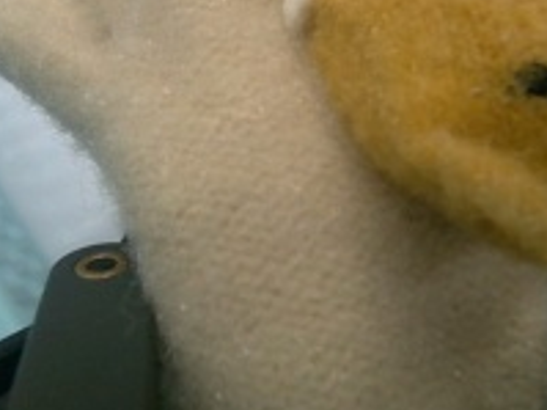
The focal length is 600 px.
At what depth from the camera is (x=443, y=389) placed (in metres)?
0.066

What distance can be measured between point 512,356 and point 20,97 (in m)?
0.237

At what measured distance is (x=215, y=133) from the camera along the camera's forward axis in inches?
2.59

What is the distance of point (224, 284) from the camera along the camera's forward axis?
0.064 m

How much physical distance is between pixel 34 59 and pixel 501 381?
0.234ft

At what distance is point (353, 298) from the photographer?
63 mm

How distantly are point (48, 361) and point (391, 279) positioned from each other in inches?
1.44

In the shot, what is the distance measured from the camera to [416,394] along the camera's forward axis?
0.212ft

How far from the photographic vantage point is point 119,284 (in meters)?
0.076

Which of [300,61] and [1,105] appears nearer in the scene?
[300,61]

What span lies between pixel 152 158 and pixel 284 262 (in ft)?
0.063

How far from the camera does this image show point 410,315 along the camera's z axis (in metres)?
0.064

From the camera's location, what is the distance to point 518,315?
0.066 m

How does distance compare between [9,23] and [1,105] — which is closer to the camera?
[9,23]

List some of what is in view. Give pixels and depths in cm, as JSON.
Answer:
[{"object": "cream fleece glove", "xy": [328, 312], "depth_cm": 6.3}]

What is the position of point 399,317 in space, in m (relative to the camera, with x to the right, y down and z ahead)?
(0.014, 0.012, 0.064)

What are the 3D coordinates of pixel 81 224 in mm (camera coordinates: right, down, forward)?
(-74, 7, 233)
